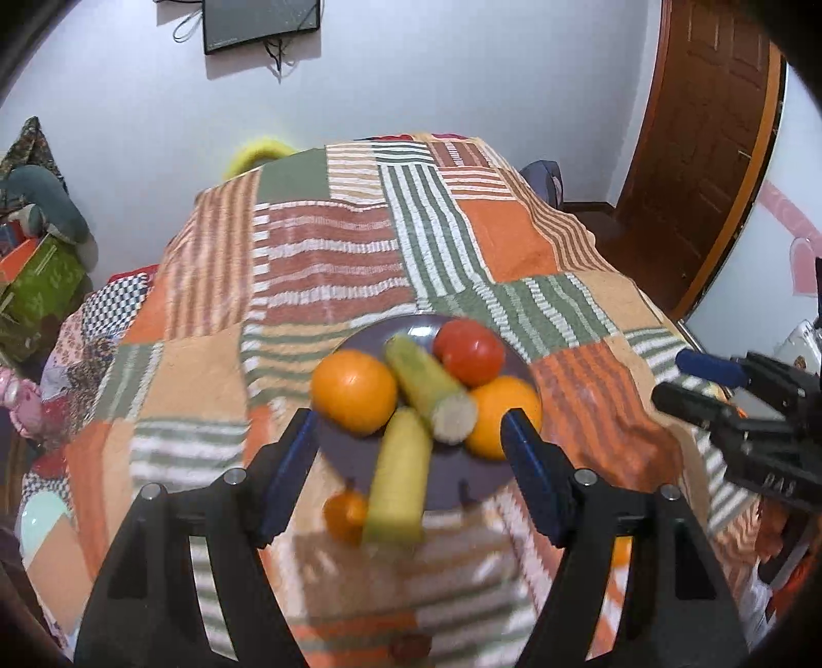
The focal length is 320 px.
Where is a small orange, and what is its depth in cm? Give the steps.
Pixel: (352, 386)
Endpoints: (317, 365), (391, 414)
Apparent size = sqrt((391 - 317)^2 + (414 - 365)^2) = 89 px
Real size ≈ 6.4 cm
Depth = focal length * real size / apparent size = 320 * 6.4 / 89 = 23.0 cm
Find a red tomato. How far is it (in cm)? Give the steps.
Pixel: (469, 351)
Endpoints: (449, 372), (490, 330)
Apparent size = sqrt((490 - 449)^2 + (372 - 330)^2) = 59 px
Real size ≈ 4.2 cm
Depth = focal length * real size / apparent size = 320 * 4.2 / 59 = 22.8 cm
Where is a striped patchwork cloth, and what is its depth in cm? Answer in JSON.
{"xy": [318, 244], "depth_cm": 37.1}
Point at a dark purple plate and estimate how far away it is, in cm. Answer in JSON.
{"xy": [461, 479], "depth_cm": 21.7}
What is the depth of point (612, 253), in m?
1.577
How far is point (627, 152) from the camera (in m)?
1.462
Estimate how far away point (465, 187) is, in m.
0.483
